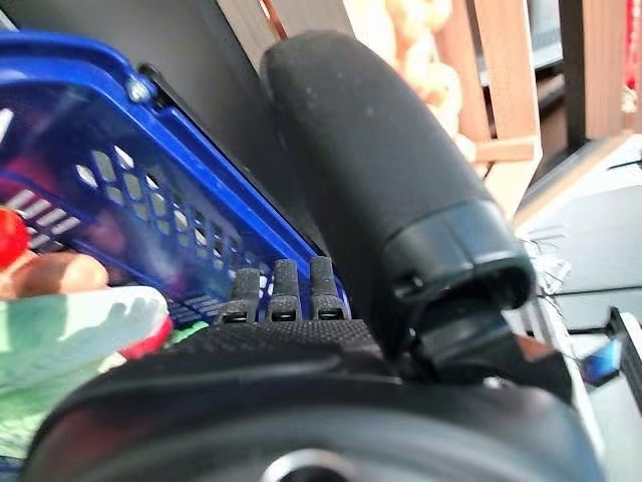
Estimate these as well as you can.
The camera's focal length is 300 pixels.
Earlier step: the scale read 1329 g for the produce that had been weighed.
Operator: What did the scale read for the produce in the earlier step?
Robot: The scale read 1329 g.
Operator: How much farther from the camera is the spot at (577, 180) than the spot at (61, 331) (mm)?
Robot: 157 mm
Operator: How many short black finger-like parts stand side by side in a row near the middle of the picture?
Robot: There are three short black finger-like parts in the row.
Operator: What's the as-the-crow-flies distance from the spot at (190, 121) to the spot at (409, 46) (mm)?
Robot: 264 mm
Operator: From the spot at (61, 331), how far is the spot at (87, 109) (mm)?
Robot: 214 mm
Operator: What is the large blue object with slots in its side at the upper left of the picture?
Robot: It is a blue plastic basket.
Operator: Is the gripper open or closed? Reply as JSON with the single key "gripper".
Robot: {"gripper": "open"}
